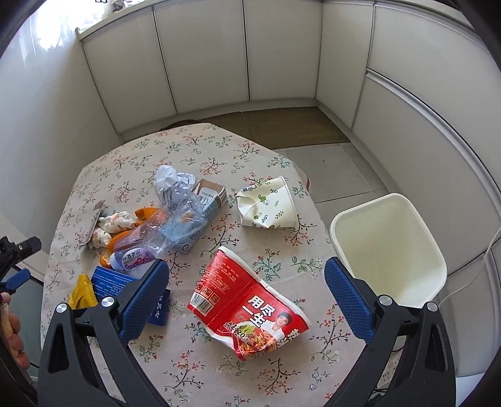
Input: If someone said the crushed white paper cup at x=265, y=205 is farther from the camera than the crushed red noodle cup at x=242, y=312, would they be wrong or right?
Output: right
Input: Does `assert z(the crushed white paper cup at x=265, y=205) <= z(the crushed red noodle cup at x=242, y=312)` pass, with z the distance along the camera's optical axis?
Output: no
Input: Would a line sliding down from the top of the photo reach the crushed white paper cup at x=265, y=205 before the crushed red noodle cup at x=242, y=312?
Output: yes
